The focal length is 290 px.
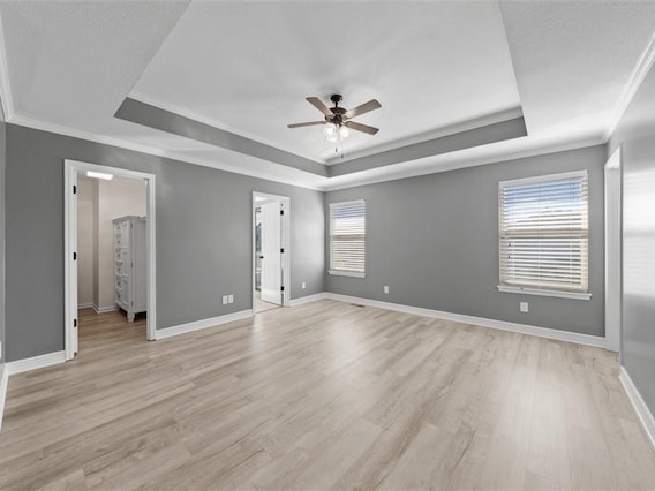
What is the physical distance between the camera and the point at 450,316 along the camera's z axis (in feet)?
15.5

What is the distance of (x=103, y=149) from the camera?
3.38 m

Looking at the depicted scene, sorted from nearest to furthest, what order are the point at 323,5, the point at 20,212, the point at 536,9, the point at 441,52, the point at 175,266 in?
1. the point at 536,9
2. the point at 323,5
3. the point at 441,52
4. the point at 20,212
5. the point at 175,266

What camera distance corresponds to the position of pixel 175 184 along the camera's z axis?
405 cm

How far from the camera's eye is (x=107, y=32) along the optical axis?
1.74 metres

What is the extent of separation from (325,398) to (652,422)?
2.16 m

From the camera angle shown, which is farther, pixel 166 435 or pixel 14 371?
pixel 14 371

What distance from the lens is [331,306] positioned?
18.8ft

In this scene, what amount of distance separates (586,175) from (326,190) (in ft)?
14.1

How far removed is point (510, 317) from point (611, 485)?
9.37ft

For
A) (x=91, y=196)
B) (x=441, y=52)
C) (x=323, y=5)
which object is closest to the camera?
(x=323, y=5)

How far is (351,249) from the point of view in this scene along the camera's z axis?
243 inches

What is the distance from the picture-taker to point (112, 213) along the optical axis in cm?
544

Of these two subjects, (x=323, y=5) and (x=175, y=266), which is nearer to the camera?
(x=323, y=5)

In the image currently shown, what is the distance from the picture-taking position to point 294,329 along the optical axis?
168 inches

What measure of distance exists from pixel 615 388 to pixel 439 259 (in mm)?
2590

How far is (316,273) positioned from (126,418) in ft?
14.7

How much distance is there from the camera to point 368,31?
2.15m

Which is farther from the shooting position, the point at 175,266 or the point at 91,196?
the point at 91,196

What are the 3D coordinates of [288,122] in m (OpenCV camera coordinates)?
(-0.49, -1.55, 3.70)

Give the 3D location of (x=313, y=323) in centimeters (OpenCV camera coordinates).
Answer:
(-23, 122, 457)

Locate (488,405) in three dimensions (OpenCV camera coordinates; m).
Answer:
(1.26, 1.25, 2.30)

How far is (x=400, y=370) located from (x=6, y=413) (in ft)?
10.5
